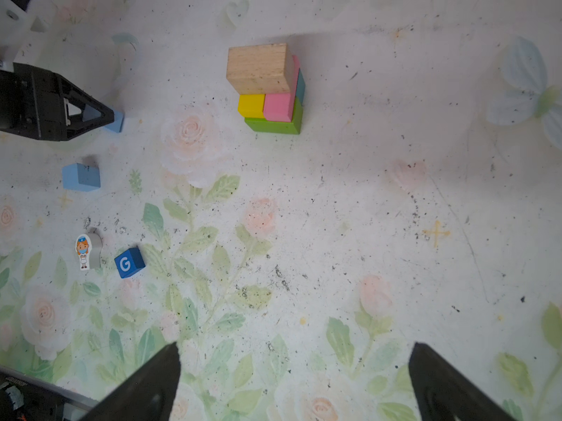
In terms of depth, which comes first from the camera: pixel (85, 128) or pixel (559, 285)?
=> Pixel (559, 285).
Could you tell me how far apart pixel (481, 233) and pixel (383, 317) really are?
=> 0.129 meters.
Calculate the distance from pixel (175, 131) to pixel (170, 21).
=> 0.150 meters.
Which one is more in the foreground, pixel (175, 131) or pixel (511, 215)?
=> Pixel (511, 215).
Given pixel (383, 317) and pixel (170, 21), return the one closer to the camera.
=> Pixel (383, 317).
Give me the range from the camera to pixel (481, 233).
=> 0.226 meters.
